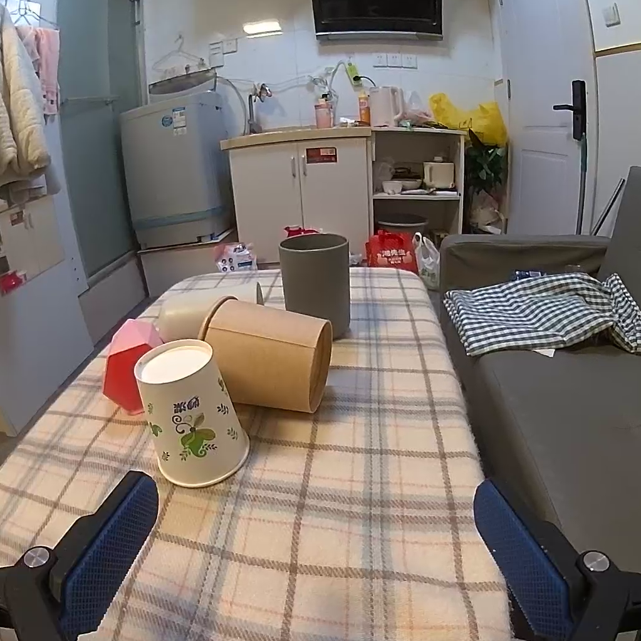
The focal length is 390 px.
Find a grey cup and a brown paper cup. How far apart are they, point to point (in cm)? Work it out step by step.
Grey cup: at (312, 260), depth ≈ 35.7 cm
Brown paper cup: at (274, 356), depth ≈ 27.3 cm
Difference across the image ≈ 9.6 cm
Depth difference = 35.7 - 27.3 = 8.4 cm
Total distance = √(difference across the image² + depth difference²) = √(9.6² + 8.4²) = 12.8 cm
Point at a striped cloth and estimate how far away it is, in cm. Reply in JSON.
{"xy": [319, 602], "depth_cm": 17.6}
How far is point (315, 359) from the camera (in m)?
0.278
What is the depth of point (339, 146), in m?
1.682
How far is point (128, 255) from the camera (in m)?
1.880
